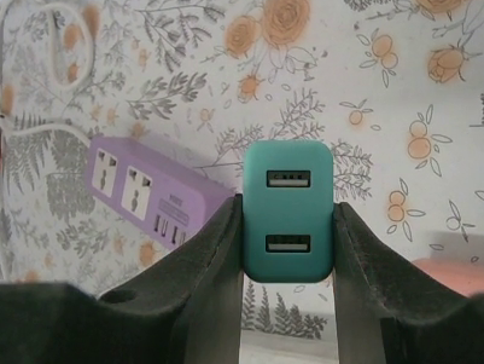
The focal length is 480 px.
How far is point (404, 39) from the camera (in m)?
0.26
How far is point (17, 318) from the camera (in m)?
0.03
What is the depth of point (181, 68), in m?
0.38
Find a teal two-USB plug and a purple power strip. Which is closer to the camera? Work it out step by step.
Teal two-USB plug: pixel (287, 180), depth ≈ 13.4 cm
Purple power strip: pixel (143, 197), depth ≈ 35.2 cm
Comparison: 13.4 < 35.2
Closer to the camera: teal two-USB plug
